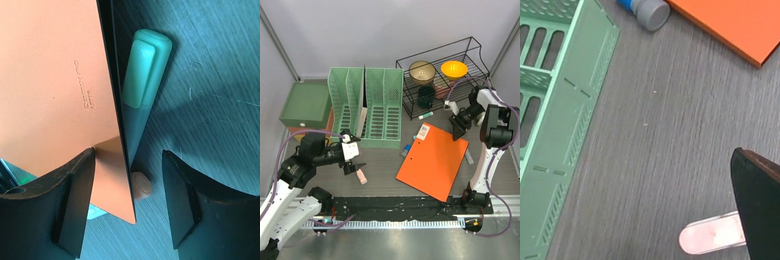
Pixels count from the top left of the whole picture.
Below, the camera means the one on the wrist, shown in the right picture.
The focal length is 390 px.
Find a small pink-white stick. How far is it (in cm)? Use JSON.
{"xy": [711, 234], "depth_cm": 30.7}
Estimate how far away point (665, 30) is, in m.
0.405
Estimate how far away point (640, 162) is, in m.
0.378
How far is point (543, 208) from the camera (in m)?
0.355
